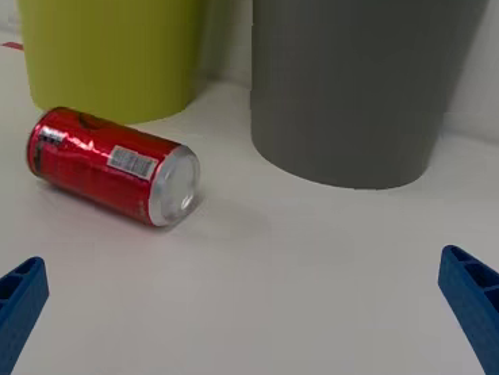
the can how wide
About 2 inches
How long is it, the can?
About 4 inches
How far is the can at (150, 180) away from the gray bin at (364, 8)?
About 7 inches
